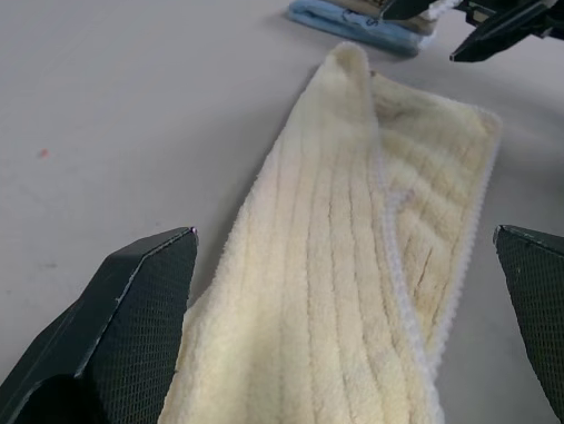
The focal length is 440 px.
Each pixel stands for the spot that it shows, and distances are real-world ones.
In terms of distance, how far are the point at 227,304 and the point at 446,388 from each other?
0.10 m

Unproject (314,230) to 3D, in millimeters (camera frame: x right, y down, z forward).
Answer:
(18, 10, 238)

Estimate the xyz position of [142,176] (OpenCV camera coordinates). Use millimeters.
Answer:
(-85, -22, 274)

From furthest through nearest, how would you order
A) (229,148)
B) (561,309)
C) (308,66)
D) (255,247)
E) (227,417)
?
(308,66) > (229,148) > (255,247) > (227,417) > (561,309)

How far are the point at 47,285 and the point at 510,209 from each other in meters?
0.28

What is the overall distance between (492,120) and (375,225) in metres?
0.21

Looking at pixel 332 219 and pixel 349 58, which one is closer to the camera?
pixel 332 219

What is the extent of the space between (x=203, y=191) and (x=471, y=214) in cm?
16.9

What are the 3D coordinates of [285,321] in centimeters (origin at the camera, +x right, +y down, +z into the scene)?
(0.2, 4.7, 19.0)

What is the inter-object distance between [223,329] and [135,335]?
0.375 ft

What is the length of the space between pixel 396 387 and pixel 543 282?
10.9 cm

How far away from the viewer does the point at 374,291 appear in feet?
0.69

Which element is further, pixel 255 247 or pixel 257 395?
pixel 255 247

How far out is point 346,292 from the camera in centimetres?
20.8

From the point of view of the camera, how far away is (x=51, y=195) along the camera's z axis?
25.3 cm

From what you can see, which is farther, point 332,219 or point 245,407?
point 332,219

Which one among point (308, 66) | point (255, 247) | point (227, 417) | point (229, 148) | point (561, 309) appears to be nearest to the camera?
point (561, 309)

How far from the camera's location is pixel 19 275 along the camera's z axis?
8.28 inches

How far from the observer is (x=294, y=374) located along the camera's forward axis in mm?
173

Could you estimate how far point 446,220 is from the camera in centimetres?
26.3

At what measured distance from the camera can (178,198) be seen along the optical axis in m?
0.26

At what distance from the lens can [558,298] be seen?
7.4 centimetres

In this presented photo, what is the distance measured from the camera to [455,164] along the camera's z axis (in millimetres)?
318
